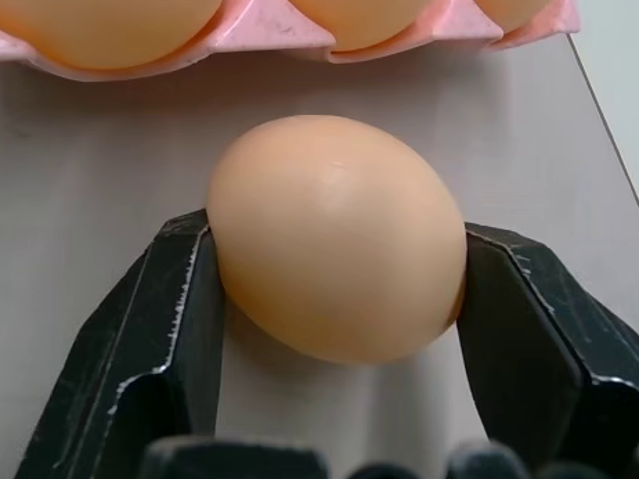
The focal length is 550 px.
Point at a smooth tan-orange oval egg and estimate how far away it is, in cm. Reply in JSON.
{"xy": [335, 240], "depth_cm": 7.6}
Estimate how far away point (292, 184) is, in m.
0.08
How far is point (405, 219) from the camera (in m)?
0.08
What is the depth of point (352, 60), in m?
0.10
